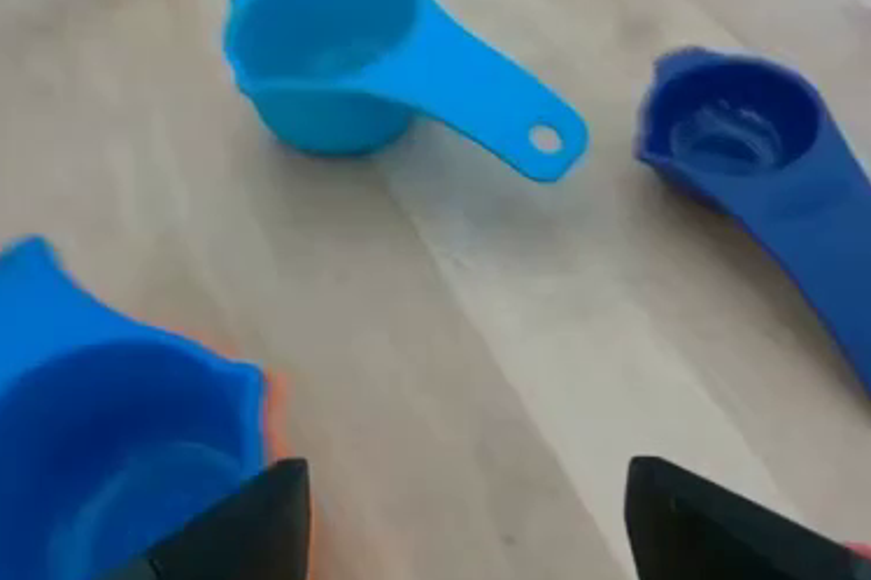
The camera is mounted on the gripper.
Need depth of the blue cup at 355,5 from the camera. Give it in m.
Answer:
0.268 m
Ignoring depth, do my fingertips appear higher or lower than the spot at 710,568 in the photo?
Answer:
Higher
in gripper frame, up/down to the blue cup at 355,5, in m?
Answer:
0.079 m up
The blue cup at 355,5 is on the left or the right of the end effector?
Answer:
Left
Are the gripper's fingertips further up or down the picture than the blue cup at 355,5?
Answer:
Down
